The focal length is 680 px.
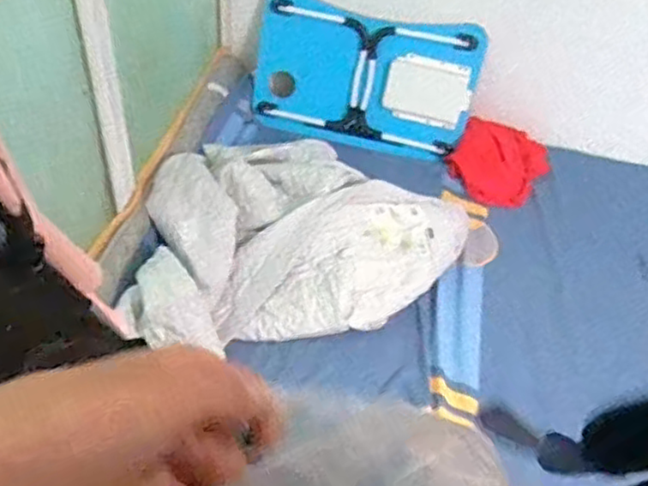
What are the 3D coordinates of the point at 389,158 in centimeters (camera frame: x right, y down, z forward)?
(18.8, -24.4, 193.8)

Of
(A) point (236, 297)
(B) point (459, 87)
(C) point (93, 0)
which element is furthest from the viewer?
(B) point (459, 87)

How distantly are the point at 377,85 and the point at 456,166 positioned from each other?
0.32 meters

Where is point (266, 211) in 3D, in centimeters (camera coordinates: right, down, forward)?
(-13.1, -7.2, 153.4)

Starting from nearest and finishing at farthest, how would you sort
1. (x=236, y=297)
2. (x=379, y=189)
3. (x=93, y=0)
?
(x=93, y=0) < (x=236, y=297) < (x=379, y=189)

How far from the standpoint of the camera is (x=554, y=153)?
6.253 feet

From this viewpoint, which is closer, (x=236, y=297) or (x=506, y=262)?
(x=236, y=297)

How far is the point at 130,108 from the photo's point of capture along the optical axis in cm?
156.3

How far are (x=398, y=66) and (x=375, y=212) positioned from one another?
1.685 feet

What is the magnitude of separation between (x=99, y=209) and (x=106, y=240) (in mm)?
68

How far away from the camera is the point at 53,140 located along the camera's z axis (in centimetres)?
116.4

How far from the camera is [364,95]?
1.89m

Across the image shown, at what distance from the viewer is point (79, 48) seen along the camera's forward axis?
1125mm

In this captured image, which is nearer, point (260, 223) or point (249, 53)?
point (260, 223)

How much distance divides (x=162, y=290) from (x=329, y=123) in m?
0.86

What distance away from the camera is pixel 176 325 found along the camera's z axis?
125.3cm

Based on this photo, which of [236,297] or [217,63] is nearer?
[236,297]

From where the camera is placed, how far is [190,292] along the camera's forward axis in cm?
128.9

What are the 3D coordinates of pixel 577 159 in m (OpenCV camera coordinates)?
(0.723, -0.237, 1.924)

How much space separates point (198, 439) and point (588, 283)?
1579 mm

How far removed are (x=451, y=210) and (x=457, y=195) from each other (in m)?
0.17

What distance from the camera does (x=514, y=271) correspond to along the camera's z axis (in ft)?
5.53

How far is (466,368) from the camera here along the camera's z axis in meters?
1.49
